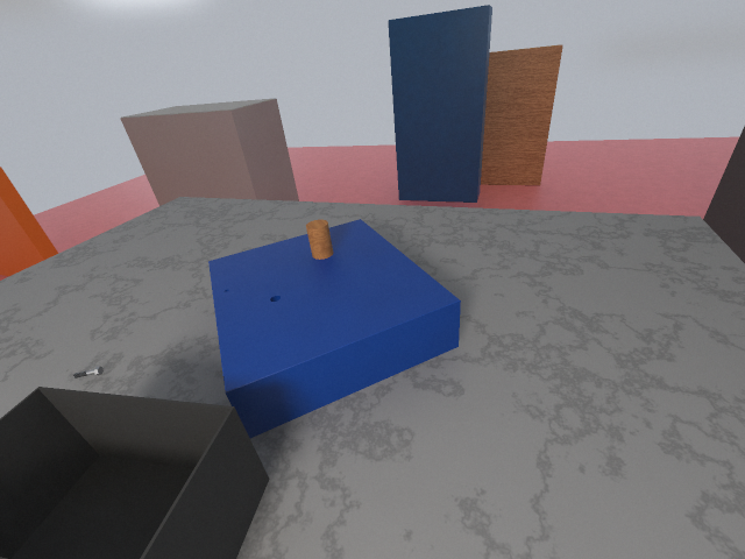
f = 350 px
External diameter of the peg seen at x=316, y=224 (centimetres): 2.4
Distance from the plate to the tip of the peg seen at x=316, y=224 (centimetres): 3.6
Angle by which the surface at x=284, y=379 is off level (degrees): 90
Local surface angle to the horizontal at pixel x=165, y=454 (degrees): 90
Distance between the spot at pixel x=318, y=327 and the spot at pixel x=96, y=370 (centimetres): 23.3
